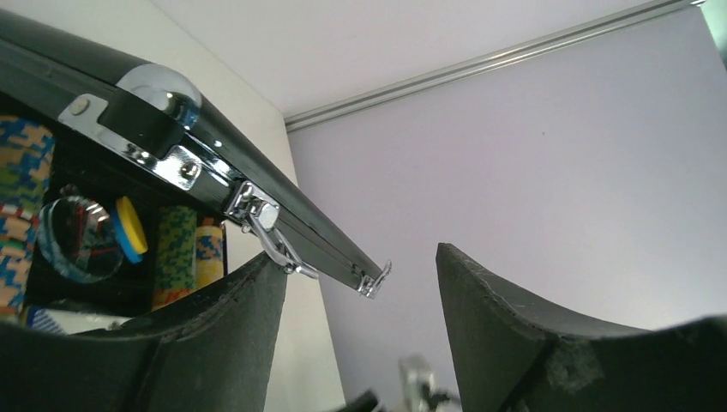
Looking at this photo, would you say the surface at (522, 66) is nearer to the camera than the surface at (73, 269)? Return a boolean. false
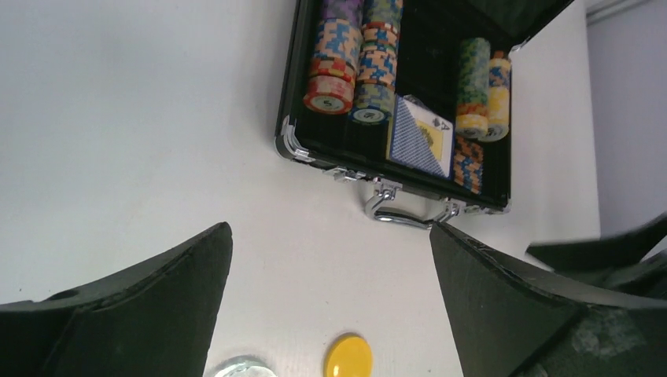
Looking at this photo, would you say the surface at (286, 234) is nearer to the camera than the surface at (628, 221)? Return a boolean. true
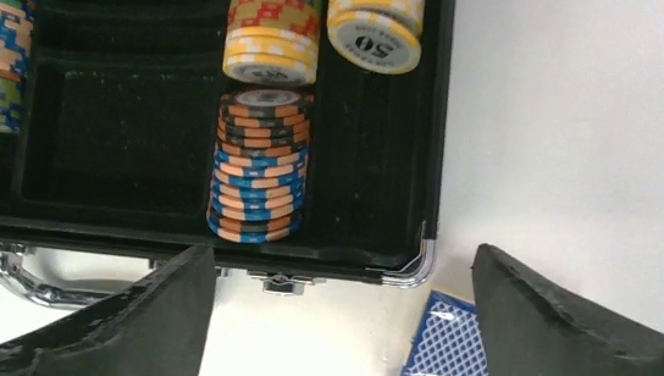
Looking at this photo, would you say the surface at (332, 225) is nearer to the camera than the surface at (166, 75)? Return a boolean. true
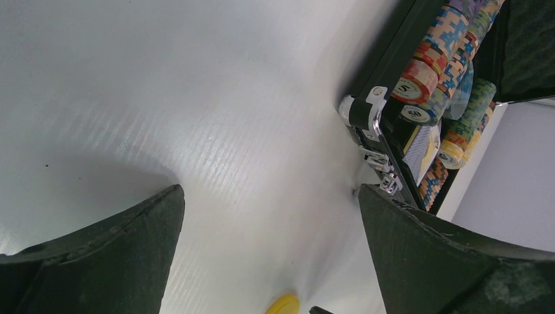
Looking at this photo, would you say the surface at (327, 32) is nearer to the camera than the surface at (186, 23)? Return a boolean. false
